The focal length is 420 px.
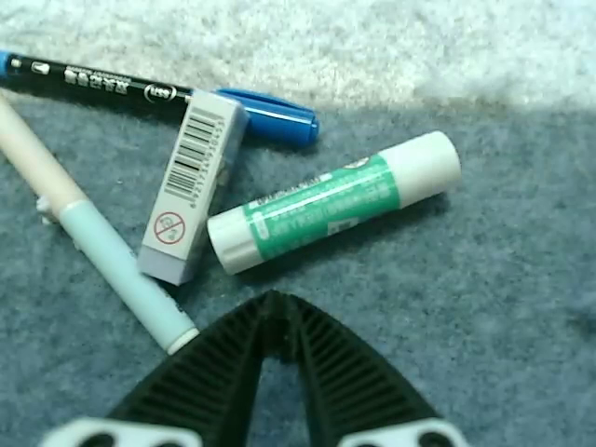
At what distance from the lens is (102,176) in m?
0.149

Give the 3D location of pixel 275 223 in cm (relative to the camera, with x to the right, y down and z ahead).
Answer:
(-1.0, 0.0, 12.5)

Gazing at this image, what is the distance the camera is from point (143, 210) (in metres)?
0.146

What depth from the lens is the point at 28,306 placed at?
5.49 inches

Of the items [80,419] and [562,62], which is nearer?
[80,419]

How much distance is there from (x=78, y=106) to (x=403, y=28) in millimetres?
125

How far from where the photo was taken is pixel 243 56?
15.8 cm

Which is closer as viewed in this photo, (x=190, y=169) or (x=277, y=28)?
(x=190, y=169)

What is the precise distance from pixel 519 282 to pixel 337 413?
88 mm

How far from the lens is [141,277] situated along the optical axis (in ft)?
0.432

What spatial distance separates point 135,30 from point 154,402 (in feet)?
0.456

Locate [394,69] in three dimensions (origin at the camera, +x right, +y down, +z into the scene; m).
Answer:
(0.032, -0.058, 0.157)

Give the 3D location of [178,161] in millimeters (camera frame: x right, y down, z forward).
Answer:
(-39, -19, 127)

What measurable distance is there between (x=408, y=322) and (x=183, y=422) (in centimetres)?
8.1

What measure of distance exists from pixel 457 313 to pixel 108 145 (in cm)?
13.4

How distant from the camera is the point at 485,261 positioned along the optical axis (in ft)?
0.464

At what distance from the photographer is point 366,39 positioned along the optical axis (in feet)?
0.524

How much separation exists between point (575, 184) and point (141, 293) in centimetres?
15.0

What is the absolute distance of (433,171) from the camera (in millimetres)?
130

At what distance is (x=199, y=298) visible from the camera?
0.456 ft

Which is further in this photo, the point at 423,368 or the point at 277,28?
the point at 277,28
